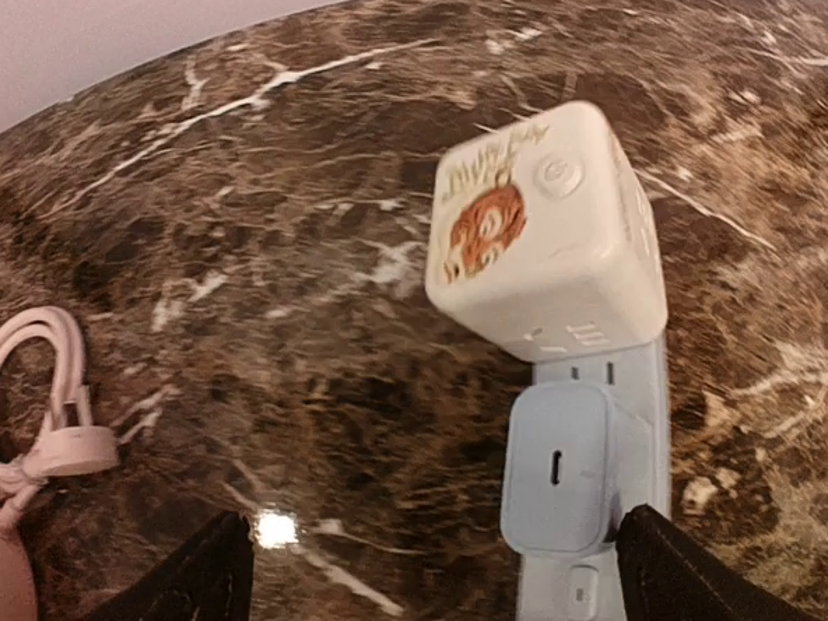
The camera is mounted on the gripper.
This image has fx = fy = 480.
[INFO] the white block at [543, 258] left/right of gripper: Right
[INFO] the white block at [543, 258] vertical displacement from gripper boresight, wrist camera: Up 50 mm
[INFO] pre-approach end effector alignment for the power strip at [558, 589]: Right 33 mm / down 34 mm
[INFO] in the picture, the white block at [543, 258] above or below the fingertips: Above
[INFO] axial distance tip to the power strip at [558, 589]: 6 mm
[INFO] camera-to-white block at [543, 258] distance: 107 mm
